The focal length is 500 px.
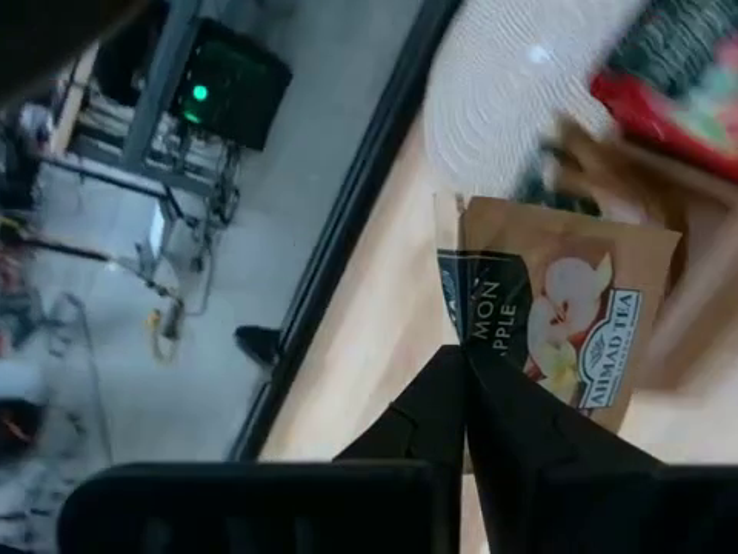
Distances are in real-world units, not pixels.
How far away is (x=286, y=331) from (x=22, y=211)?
2.208 metres

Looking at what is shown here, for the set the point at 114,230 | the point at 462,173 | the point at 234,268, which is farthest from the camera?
the point at 114,230

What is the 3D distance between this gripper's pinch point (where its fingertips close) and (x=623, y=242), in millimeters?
48

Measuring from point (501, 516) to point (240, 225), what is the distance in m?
2.302

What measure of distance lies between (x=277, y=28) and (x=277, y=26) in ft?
0.037

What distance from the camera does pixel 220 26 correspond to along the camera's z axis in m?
1.970

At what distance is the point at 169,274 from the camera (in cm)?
259.3

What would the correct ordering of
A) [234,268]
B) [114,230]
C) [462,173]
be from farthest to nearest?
[114,230] → [234,268] → [462,173]

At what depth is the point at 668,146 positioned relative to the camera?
0.182m

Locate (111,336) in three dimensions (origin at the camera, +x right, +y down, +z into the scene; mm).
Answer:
(-1488, 346, 3057)

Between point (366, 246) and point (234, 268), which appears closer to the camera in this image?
point (366, 246)

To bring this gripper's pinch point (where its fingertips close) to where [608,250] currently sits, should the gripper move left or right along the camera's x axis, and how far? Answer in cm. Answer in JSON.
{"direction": "right", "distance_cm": 3.5}

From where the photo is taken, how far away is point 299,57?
215.9cm

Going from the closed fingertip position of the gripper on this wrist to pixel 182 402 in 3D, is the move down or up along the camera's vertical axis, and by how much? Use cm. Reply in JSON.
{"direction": "down", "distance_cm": 62.7}

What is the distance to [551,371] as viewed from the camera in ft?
0.371

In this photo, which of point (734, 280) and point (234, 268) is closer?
point (734, 280)

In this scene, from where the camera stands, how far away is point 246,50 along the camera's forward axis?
6.588 feet

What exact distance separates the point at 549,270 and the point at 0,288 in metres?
3.907

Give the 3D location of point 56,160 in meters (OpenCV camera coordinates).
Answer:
(-1.273, -0.475, 2.176)

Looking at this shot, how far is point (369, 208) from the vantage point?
0.413m

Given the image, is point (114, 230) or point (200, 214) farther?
point (114, 230)

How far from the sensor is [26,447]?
139.73 inches

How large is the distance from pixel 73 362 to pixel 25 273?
24.96 inches

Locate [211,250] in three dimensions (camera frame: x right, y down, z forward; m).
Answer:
(-0.719, -0.123, 2.389)

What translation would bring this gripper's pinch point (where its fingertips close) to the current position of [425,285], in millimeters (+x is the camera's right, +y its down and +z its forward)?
(18, -14, 241)

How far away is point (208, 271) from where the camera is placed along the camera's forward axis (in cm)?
242.5

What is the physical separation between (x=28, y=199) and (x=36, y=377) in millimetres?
1832
